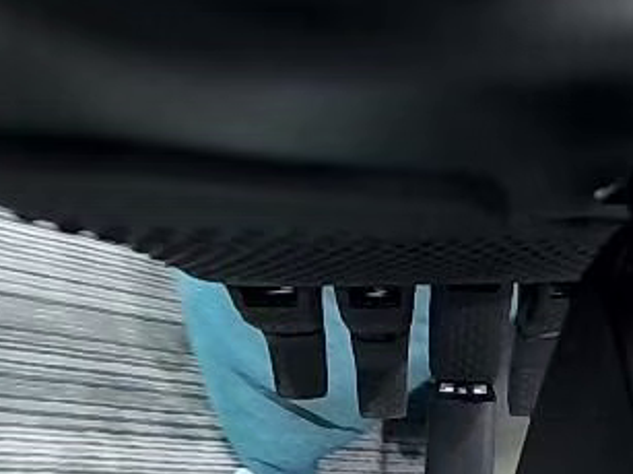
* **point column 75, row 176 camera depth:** 0.068m
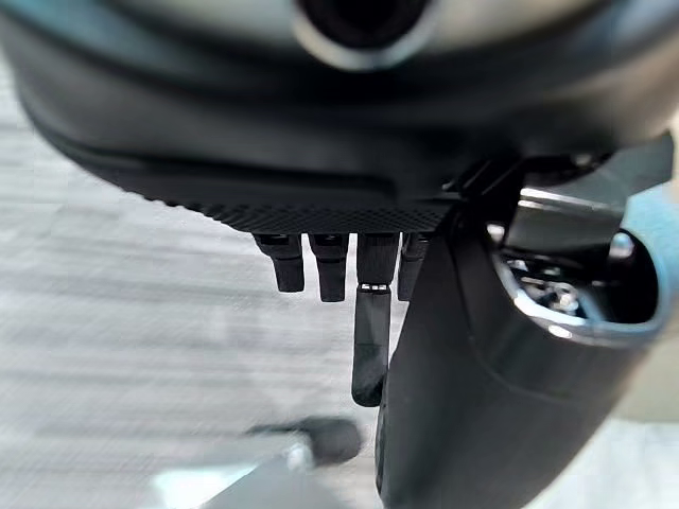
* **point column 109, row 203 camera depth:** 0.565m
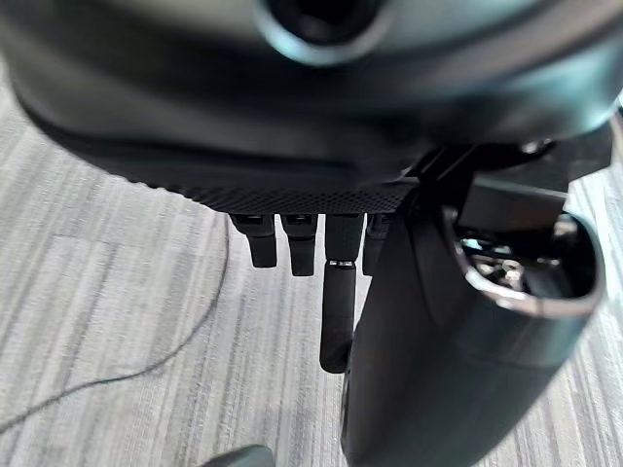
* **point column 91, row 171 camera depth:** 0.638m
